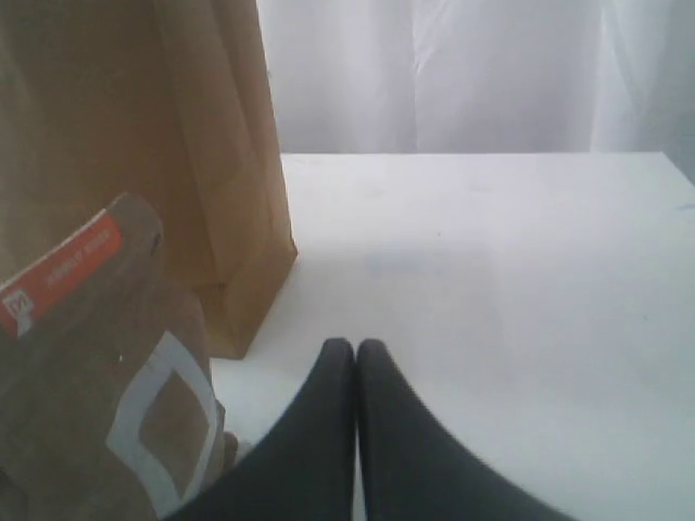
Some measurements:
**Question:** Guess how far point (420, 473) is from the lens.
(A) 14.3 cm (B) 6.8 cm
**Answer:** B

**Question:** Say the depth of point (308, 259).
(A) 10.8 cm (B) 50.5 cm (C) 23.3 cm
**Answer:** B

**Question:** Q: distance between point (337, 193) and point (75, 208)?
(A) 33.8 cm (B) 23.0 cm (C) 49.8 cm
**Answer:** A

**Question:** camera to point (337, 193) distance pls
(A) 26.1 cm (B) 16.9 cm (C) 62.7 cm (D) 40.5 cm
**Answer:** C

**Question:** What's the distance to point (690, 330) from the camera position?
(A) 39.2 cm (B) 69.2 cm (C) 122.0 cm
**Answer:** A

